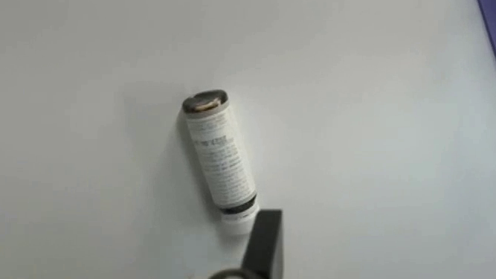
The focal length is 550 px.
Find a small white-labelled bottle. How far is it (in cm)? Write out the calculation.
Pixel: (212, 129)
Opposite edges: (202, 170), (246, 155)
Size in pixels = √((246 − 202)² + (170 − 155)²) = 46 px
Actual size ≈ 2.4 cm
Depth = focal length × actual size / size in pixels = 550 × 2.4 / 46 = 28.7 cm
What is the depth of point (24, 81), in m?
0.256
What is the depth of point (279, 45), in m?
0.297
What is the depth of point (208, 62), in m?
0.285
